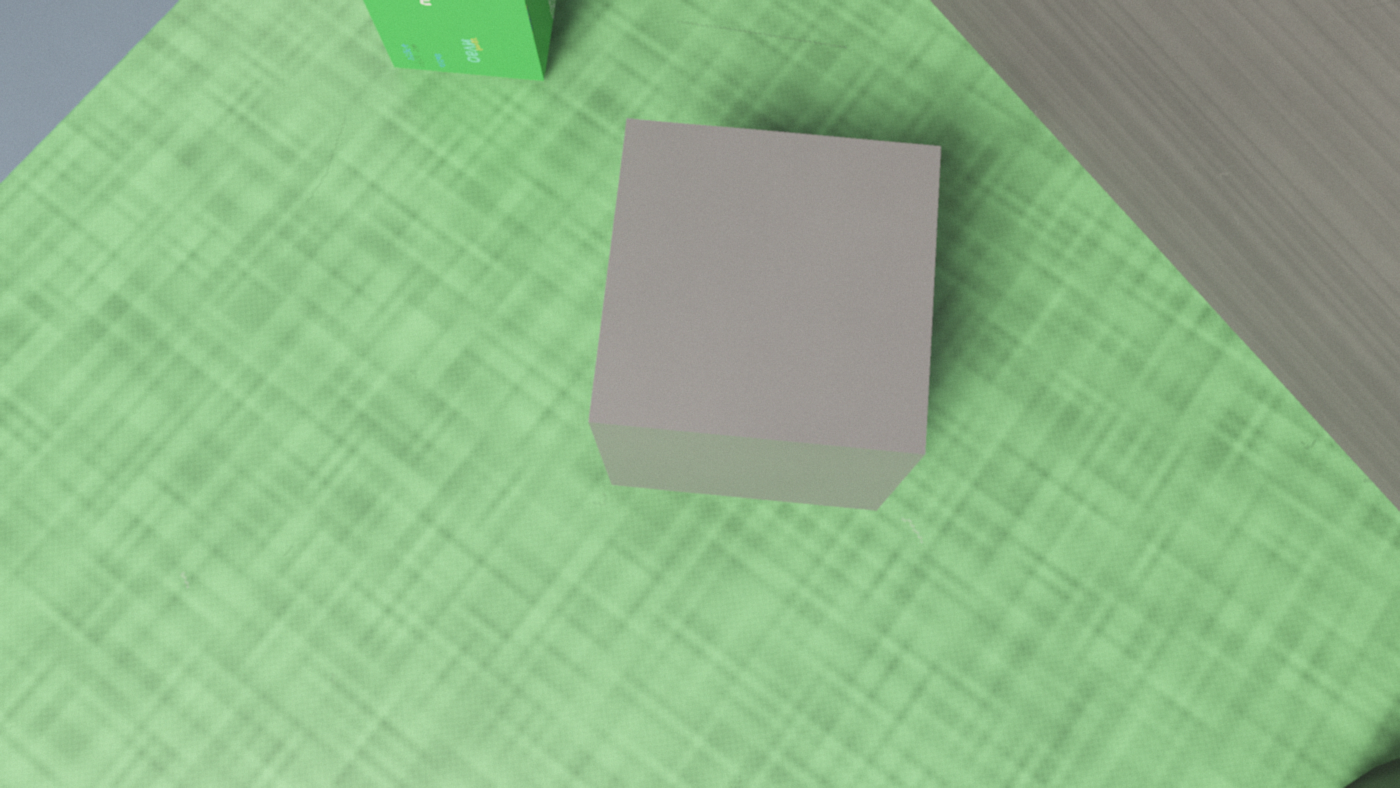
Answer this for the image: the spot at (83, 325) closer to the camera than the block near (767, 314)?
No.

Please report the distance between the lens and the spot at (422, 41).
28.0 centimetres.

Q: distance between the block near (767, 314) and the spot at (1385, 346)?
12.4 centimetres.

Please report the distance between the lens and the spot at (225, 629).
25.8 centimetres.

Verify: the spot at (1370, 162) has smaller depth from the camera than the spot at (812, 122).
Yes.

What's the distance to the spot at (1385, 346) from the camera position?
23.6 centimetres.

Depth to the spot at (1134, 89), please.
25.2 centimetres.

